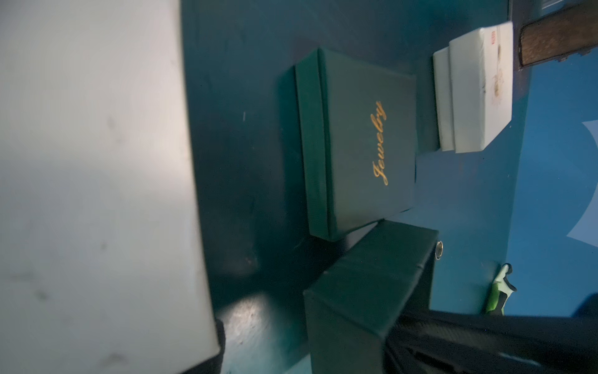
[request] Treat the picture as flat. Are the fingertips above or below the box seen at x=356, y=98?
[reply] The fingertips appear below the box seen at x=356, y=98 in the picture.
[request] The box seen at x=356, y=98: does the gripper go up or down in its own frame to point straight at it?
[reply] Shift up.
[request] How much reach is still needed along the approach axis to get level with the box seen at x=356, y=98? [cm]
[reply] Estimated 4.5cm.
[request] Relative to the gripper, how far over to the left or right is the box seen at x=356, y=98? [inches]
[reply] Should be 1.1in to the right.
